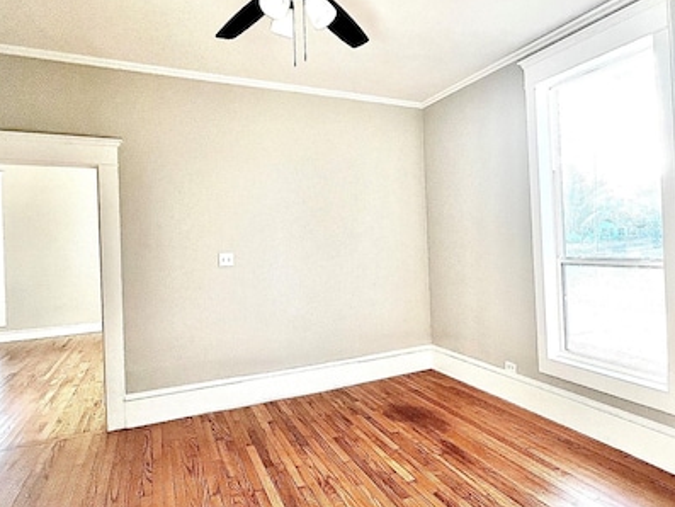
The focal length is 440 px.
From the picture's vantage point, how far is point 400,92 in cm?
418

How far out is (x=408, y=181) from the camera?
4.51 meters

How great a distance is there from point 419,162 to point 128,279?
2.90 metres

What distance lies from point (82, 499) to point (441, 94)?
13.5 ft

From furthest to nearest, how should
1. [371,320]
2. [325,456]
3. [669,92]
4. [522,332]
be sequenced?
[371,320] > [522,332] > [325,456] > [669,92]

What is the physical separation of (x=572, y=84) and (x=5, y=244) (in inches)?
315

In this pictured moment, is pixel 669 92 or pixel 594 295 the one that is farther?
pixel 594 295

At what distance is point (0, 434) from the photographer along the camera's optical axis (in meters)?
3.62

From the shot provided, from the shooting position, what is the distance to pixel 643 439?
2.51 meters

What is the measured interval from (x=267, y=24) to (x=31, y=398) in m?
4.06

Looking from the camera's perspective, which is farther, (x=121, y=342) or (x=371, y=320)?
(x=371, y=320)

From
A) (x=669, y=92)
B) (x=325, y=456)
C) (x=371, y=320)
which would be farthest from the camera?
(x=371, y=320)

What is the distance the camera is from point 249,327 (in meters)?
3.91

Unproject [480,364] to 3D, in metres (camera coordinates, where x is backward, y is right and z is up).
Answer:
(-3.87, 1.30, -0.99)

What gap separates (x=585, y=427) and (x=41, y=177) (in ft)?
26.6

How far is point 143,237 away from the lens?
358 cm

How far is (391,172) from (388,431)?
2.45 metres

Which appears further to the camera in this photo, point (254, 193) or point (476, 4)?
point (254, 193)

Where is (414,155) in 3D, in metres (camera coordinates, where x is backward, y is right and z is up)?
(-4.52, 0.83, 1.03)

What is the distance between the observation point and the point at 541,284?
316 cm

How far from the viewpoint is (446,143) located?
420 cm

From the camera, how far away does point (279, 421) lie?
11.5 ft

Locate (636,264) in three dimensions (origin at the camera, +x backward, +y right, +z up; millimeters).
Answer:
(-2589, 1882, -67)
